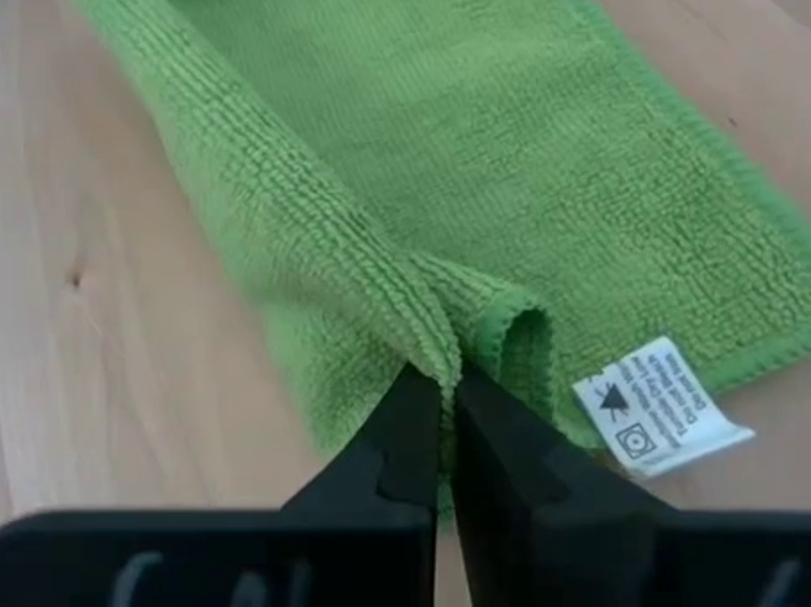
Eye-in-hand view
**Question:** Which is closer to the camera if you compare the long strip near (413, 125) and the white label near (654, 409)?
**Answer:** white label

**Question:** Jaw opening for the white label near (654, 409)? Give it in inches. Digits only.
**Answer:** 0.9

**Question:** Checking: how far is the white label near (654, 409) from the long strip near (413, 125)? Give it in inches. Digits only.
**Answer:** 3.8

